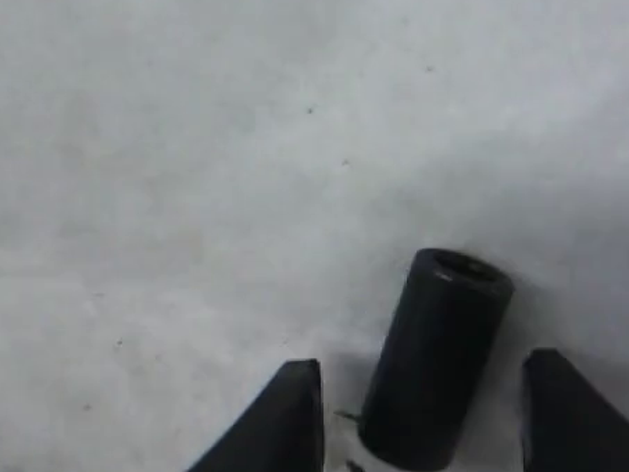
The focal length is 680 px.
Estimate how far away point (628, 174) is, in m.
0.121
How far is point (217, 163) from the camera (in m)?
0.133
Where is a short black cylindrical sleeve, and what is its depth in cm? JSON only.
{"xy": [436, 358], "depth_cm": 11.5}
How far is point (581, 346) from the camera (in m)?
0.126
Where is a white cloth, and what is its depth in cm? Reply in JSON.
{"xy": [383, 59], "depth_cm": 12.5}
